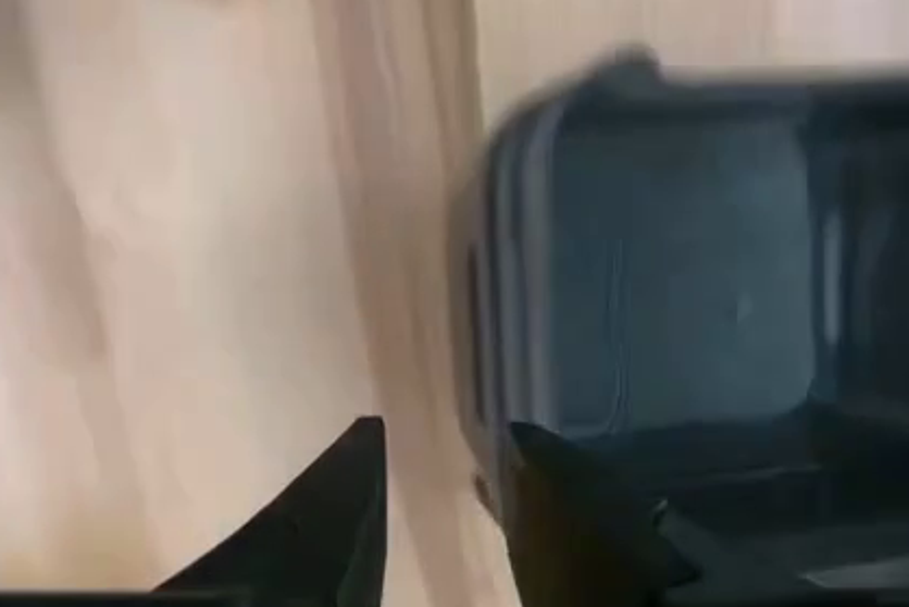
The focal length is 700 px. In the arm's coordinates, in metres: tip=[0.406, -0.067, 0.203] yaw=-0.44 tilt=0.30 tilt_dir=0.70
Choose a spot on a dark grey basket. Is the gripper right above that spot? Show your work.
Dark grey basket: pixel (716, 253)
Spot straight below the gripper: (348, 321)
Gap right in the image ~ 0.154 m
Gap up in the image ~ 0.032 m
Image right, in the arm's axes = (cos(yaw), sin(yaw)) = (cos(-0.44), sin(-0.44)) = (0.905, -0.426)
Image up, in the arm's axes = (-sin(yaw), cos(yaw)) = (0.426, 0.905)
Move = gap right * image right + gap up * image up = 0.154 * (0.905, -0.426) + 0.032 * (0.426, 0.905) = (0.153, -0.037) m
Goal = tip + move = (0.406, -0.067) + (0.153, -0.037) = (0.559, -0.104) m
Distance to move = sqrt(0.153**2 + (-0.037)**2) = 0.157 m
Lined up (within 0.02 m)? 0.157 >= 0.02, so no
